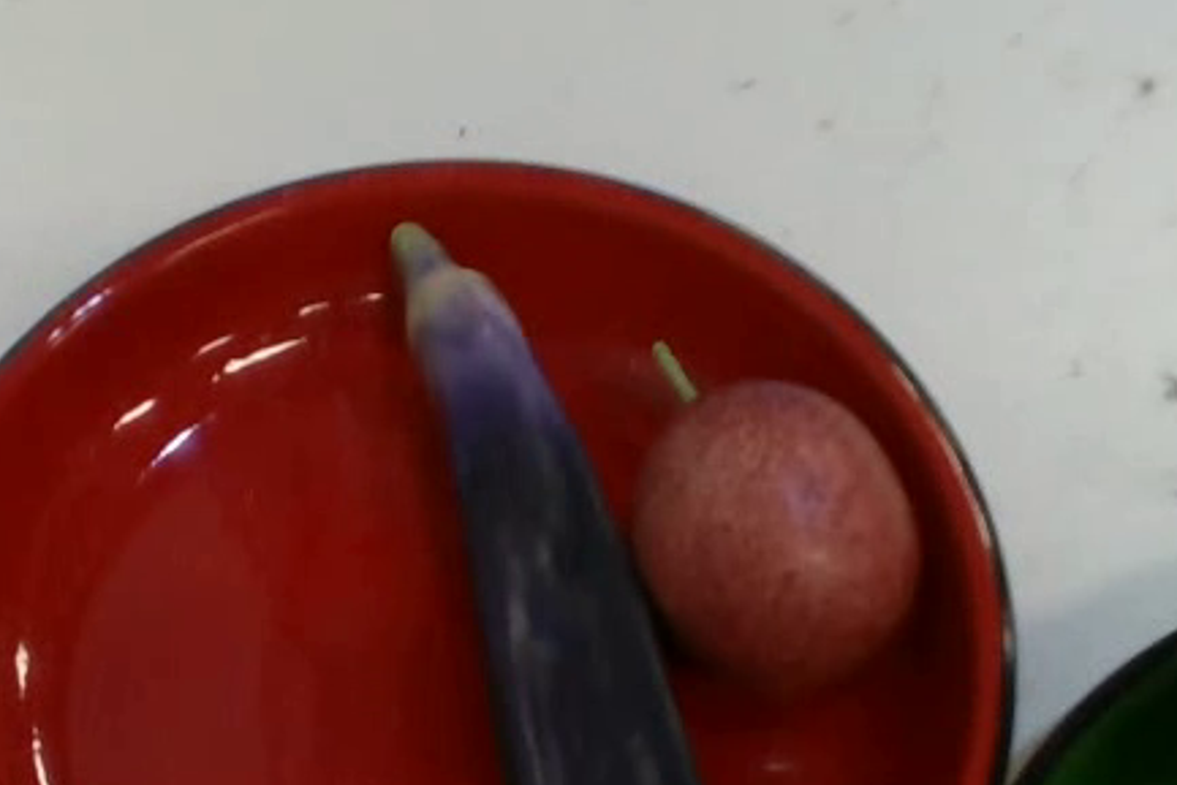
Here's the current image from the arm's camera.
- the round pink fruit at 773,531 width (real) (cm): 6
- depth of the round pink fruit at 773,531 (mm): 323
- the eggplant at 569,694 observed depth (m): 0.33
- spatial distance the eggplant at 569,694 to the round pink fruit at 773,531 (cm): 5
